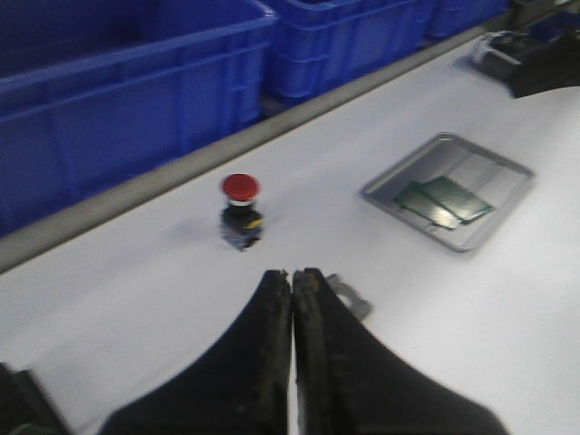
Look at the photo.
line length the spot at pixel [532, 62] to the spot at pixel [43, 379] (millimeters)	491
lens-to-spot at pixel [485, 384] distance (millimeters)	377
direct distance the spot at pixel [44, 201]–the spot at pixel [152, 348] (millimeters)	183
